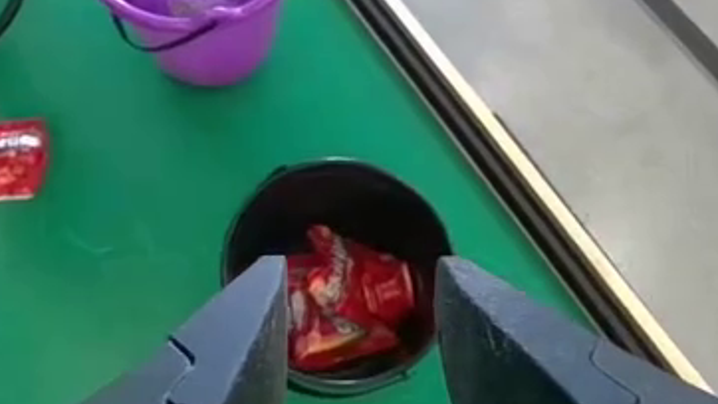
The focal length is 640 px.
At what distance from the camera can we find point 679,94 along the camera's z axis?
5.359 ft

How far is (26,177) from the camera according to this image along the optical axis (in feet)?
1.693

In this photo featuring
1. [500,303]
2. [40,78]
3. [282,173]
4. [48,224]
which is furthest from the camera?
[40,78]

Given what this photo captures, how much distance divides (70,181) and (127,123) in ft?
0.228

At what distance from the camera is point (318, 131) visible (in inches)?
22.23

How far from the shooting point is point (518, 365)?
0.075 meters

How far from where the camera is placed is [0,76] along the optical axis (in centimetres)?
55.6

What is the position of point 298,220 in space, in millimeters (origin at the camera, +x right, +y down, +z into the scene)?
(-45, 13, 472)

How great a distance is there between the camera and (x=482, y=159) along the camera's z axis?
55.8cm

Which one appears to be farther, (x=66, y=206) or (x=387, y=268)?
(x=66, y=206)

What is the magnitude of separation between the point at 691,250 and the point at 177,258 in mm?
1299

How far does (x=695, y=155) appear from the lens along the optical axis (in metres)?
1.568

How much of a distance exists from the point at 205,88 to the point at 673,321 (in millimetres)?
1202

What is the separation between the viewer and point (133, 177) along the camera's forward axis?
1.745ft

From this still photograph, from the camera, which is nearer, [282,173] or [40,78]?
[282,173]

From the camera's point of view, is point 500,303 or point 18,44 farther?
point 18,44

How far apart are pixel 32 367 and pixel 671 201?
1420 mm

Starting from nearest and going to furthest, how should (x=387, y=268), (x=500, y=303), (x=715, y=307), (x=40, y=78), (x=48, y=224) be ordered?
(x=500, y=303) → (x=387, y=268) → (x=48, y=224) → (x=40, y=78) → (x=715, y=307)

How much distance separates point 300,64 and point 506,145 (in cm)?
19.8

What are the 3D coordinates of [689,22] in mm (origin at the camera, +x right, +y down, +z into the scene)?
(860, -470, 1725)

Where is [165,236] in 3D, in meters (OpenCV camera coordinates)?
(-0.157, 0.028, 0.516)

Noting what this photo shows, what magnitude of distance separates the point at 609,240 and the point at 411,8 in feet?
2.429

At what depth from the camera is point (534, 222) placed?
0.538m
